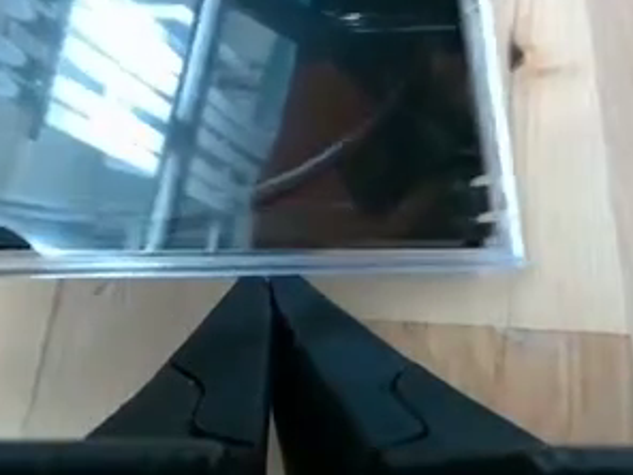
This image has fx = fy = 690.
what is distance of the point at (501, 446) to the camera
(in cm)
6.2 cm

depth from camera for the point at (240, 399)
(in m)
0.067 m

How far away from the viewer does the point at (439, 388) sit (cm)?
7.3 cm

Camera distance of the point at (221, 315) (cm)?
8.9 cm

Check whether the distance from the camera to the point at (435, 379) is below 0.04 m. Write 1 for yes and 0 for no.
0

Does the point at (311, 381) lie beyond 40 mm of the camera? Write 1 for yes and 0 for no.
1

